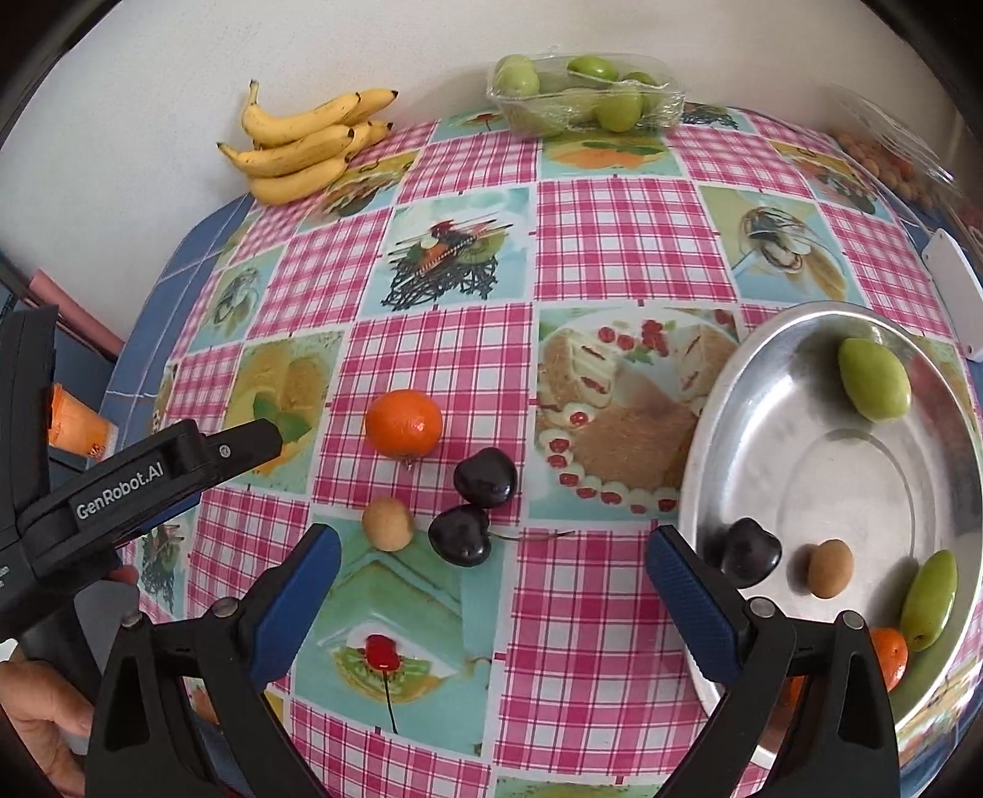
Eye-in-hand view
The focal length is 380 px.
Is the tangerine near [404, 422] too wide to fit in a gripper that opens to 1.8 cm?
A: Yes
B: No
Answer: A
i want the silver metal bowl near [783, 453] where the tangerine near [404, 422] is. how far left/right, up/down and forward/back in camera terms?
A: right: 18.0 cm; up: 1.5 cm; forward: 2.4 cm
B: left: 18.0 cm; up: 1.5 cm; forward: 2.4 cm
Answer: B
